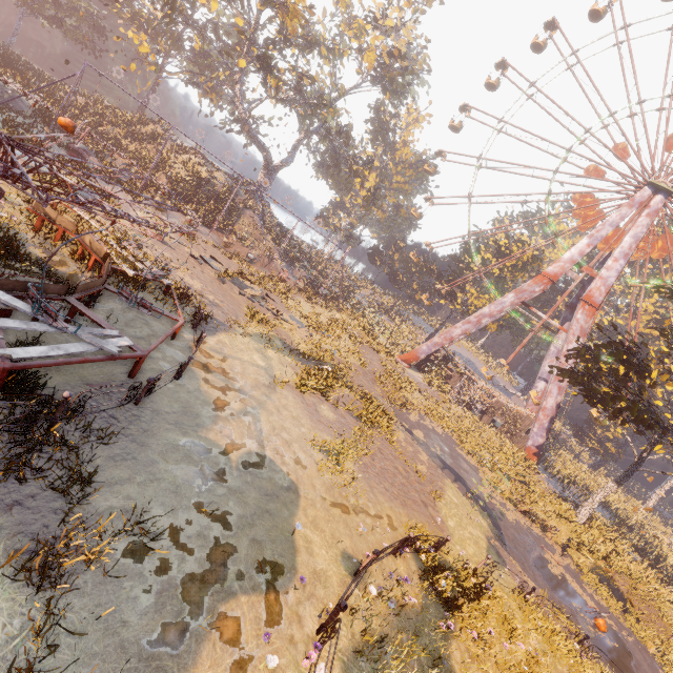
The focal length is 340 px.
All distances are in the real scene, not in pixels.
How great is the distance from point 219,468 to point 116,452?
244cm

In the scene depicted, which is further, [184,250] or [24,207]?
[184,250]

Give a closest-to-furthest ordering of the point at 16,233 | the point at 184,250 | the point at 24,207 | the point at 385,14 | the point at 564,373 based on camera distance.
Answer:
the point at 16,233 → the point at 24,207 → the point at 184,250 → the point at 564,373 → the point at 385,14

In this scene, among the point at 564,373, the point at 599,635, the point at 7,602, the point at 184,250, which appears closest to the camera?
the point at 7,602

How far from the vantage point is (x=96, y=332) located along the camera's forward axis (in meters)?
8.79

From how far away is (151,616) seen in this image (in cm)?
543

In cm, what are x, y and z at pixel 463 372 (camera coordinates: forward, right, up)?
(3688, 1389, -398)

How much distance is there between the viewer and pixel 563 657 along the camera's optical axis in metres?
10.0

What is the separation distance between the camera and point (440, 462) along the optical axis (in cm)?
2023

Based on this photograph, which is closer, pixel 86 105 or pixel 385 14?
pixel 86 105

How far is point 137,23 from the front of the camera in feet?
147

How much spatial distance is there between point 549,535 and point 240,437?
21.7 metres

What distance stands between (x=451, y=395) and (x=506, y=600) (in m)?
27.4

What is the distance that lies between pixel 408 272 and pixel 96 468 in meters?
58.3

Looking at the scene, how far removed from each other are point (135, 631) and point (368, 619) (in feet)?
16.6

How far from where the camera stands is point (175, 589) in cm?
594

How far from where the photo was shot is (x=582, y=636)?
1313 cm

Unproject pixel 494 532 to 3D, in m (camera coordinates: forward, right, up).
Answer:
(16.61, 7.81, -9.68)

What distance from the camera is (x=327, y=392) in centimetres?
1580

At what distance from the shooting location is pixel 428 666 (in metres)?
7.89

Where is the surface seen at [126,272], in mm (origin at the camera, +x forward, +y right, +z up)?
(12930, -8061, 2445)

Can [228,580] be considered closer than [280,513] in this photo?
Yes

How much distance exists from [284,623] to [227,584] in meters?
1.35
